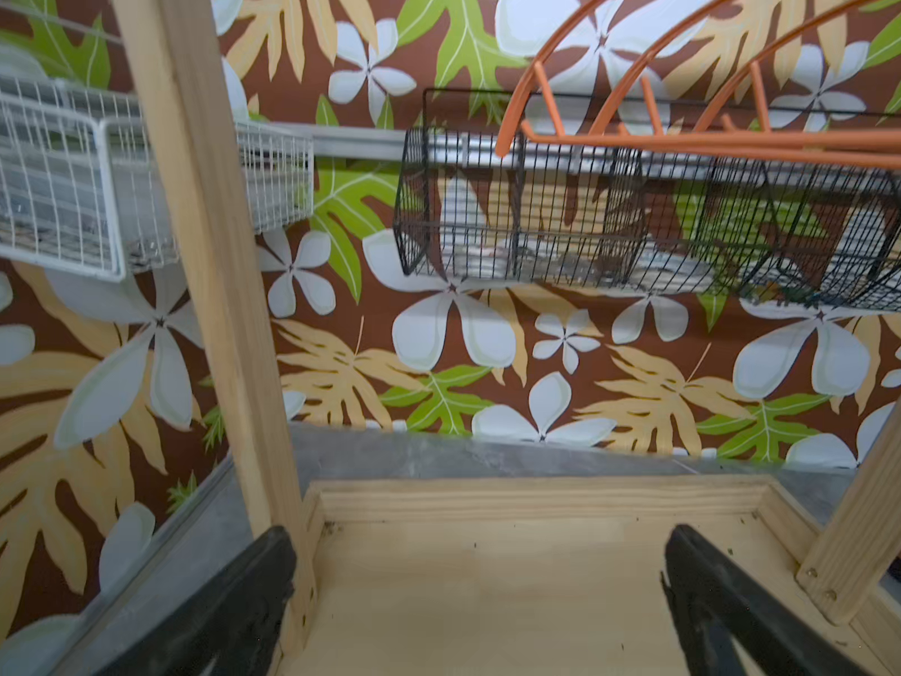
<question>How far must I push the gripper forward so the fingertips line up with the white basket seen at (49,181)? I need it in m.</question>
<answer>0.160 m</answer>
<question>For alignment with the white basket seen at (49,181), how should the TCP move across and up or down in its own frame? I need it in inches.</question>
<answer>9.3 in left, then 2.5 in up</answer>
